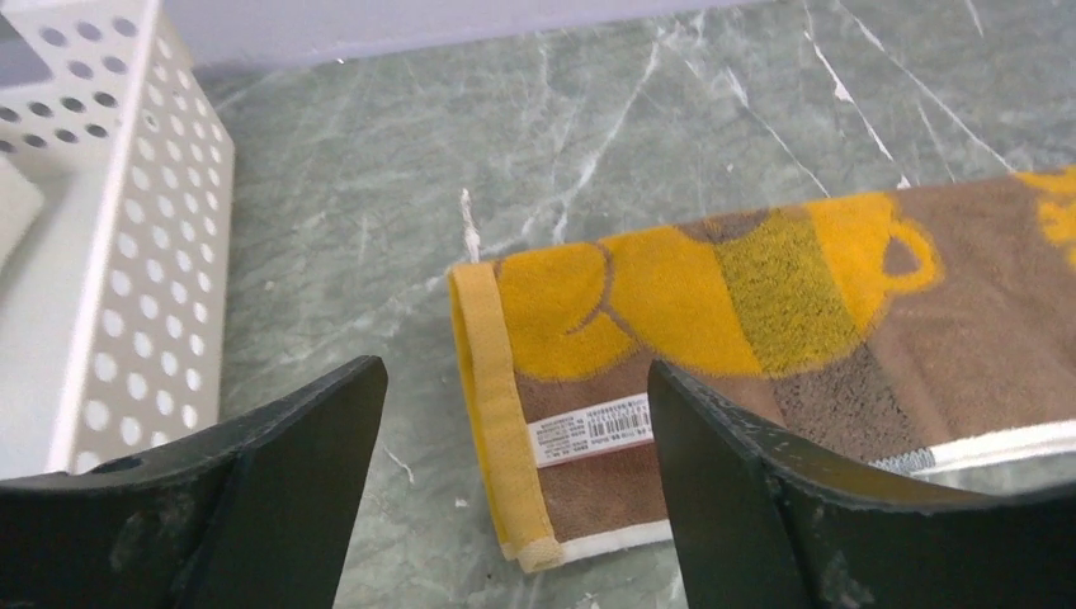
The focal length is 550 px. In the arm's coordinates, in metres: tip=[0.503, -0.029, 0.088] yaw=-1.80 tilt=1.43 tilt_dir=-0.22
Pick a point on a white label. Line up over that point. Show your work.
White label: pixel (607, 428)
Going straight down, the gripper lands at: (526, 440)
Error right in the picture ≈ 0.030 m
Error up in the picture ≈ 0.006 m
Picture right, in the arm's axes = (cos(yaw), sin(yaw)) = (cos(-1.80), sin(-1.80)) = (-0.227, -0.974)
Picture up, in the arm's axes = (-sin(yaw), cos(yaw)) = (0.974, -0.227)
Move = error right × picture right + error up × picture up = 0.030 × (-0.227, -0.974) + 0.006 × (0.974, -0.227) = (-0.001, -0.031) m
Target = tip + move = (0.503, -0.029) + (-0.001, -0.031) = (0.502, -0.060) m
Distance to move = √((-0.001)² + (-0.031)²) = 0.031 m
Already lined up (within 0.02 m)? 0.031 ≥ 0.02, so no
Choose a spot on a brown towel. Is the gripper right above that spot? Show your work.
Brown towel: pixel (868, 311)
Going straight down, the gripper lands at: (526, 440)
Error right in the picture ≈ 0.144 m
Error up in the picture ≈ 0.057 m
Picture right, in the arm's axes = (cos(yaw), sin(yaw)) = (cos(-1.80), sin(-1.80)) = (-0.227, -0.974)
Picture up, in the arm's axes = (-sin(yaw), cos(yaw)) = (0.974, -0.227)
Move = error right × picture right + error up × picture up = 0.144 × (-0.227, -0.974) + 0.057 × (0.974, -0.227) = (0.023, -0.153) m
Target = tip + move = (0.503, -0.029) + (0.023, -0.153) = (0.526, -0.182) m
Distance to move = √(0.023² + (-0.153)²) = 0.155 m
Lined up (within 0.02 m)? 0.155 ≥ 0.02, so no
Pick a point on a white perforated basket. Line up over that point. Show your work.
White perforated basket: pixel (80, 415)
Going straight down, the gripper lands at: (526, 440)
Error right in the picture ≈ -0.114 m
Error up in the picture ≈ -0.015 m (measured parallel to the ground, though from here the point appears above the landing spot)
Picture right, in the arm's axes = (cos(yaw), sin(yaw)) = (cos(-1.80), sin(-1.80)) = (-0.227, -0.974)
Picture up, in the arm's axes = (-sin(yaw), cos(yaw)) = (0.974, -0.227)
Move = error right × picture right + error up × picture up = -0.114 × (-0.227, -0.974) + (-0.015) × (0.974, -0.227) = (0.011, 0.114) m
Target = tip + move = (0.503, -0.029) + (0.011, 0.114) = (0.514, 0.085) m
Distance to move = √(0.011² + 0.114²) = 0.115 m
Already lined up (within 0.02 m)? 0.115 ≥ 0.02, so no
